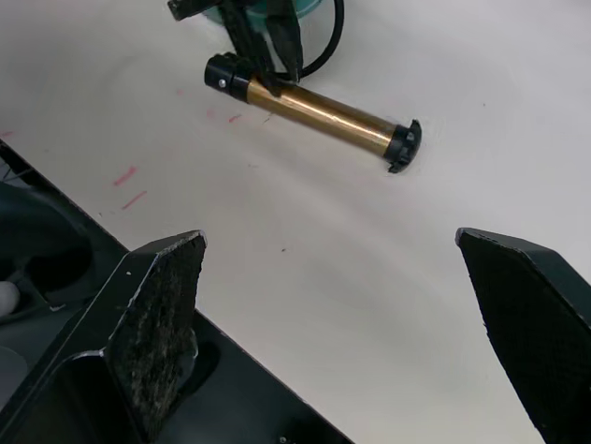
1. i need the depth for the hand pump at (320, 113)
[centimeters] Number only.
29.4
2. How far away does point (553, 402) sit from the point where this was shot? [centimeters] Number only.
6.6
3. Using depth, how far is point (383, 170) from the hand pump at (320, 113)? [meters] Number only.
0.072
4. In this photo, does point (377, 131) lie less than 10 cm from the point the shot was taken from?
nope
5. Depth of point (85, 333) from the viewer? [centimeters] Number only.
5.8
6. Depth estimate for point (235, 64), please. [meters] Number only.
0.297
